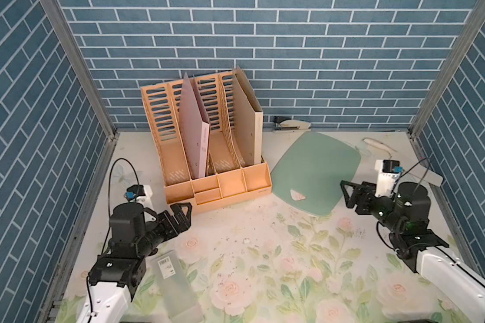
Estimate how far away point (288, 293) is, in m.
0.85
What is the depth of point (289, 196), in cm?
104.7
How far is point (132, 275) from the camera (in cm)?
57.0
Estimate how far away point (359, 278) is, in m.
0.88
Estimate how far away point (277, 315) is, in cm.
81.6
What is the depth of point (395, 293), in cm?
85.8
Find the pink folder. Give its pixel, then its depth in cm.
(196, 144), 92.2 cm
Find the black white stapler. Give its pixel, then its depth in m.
(295, 125), 1.237 m
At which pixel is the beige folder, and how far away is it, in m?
(248, 131), 0.974 m
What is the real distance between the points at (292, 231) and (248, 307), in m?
0.25
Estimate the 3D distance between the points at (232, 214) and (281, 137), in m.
0.38
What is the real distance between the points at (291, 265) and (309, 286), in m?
0.07
